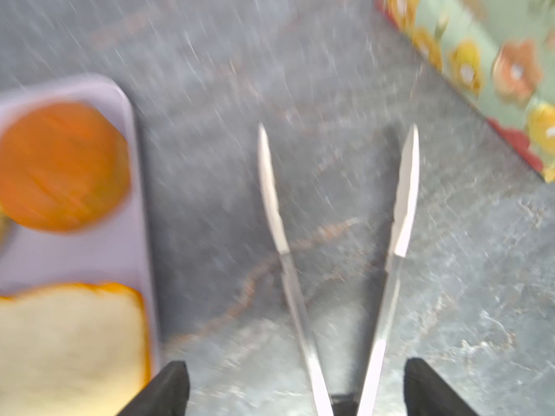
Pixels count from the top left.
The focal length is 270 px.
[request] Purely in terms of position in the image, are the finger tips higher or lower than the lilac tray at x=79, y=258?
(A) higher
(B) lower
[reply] B
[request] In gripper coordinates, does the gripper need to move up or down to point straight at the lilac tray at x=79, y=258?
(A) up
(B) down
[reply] B
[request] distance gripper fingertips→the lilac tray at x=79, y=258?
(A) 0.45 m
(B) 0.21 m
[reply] B
